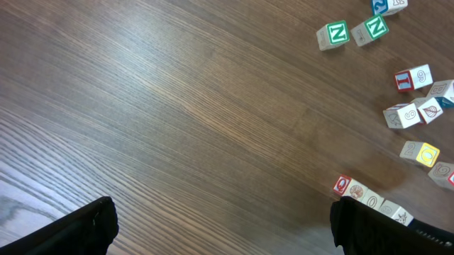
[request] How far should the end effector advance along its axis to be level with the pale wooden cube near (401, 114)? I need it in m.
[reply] around 0.238 m
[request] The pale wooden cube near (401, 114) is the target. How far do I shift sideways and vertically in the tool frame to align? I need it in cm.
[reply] right 25.4 cm; down 5.7 cm
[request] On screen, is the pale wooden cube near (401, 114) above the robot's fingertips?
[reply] yes
